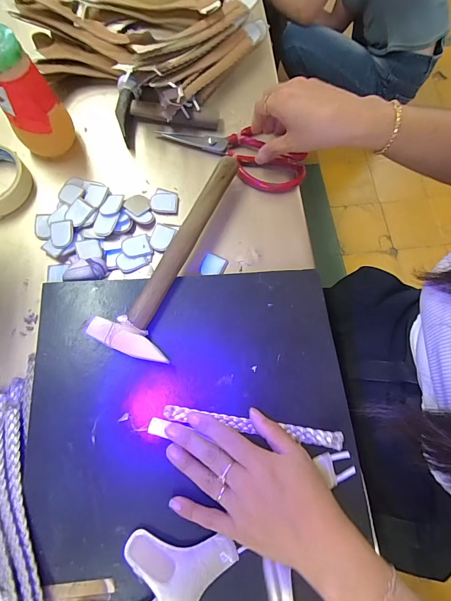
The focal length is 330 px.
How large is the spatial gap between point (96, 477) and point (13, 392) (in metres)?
0.123

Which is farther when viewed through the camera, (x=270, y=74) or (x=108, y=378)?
(x=270, y=74)

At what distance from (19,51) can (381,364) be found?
48.4cm

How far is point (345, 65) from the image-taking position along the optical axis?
1.028m

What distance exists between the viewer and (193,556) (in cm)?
28.0

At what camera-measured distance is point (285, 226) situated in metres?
0.408

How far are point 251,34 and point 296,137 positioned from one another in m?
0.213

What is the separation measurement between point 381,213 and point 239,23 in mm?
997

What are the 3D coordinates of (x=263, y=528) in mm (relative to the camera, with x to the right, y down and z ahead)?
(30, 180, 262)

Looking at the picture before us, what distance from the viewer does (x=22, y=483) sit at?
0.293m

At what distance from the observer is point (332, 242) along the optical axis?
1.186m

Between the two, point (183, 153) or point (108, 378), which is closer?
point (108, 378)

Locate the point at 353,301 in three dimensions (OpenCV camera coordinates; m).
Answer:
(0.173, 0.002, 0.443)

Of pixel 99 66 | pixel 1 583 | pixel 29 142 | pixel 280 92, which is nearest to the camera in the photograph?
pixel 1 583

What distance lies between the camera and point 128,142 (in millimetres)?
430

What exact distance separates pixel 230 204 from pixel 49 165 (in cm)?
23.2

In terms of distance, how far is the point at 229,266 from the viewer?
15.14 inches

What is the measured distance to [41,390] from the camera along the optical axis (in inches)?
12.52

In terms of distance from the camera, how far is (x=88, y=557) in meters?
0.279

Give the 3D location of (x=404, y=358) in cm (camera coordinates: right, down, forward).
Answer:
(19.4, 6.3, 35.6)

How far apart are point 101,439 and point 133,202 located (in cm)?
26.0

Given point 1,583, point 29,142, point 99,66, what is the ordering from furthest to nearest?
1. point 99,66
2. point 29,142
3. point 1,583

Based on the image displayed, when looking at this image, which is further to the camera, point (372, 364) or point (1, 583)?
point (372, 364)
